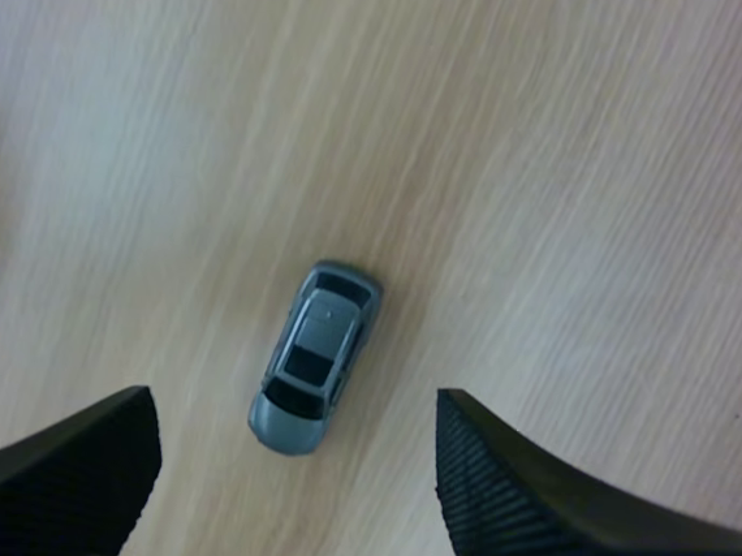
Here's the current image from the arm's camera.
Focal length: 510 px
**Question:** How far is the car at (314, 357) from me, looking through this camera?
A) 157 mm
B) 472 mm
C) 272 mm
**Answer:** A)

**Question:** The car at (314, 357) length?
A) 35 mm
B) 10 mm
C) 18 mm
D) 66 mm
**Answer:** D)

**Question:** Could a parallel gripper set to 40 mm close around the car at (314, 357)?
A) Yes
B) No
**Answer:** A)

